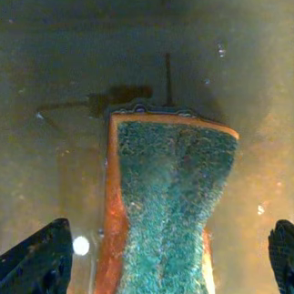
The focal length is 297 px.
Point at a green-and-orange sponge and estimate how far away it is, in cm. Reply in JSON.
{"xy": [169, 176], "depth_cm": 11.8}
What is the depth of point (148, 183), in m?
0.12
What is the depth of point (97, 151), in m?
0.14
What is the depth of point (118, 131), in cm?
11.5
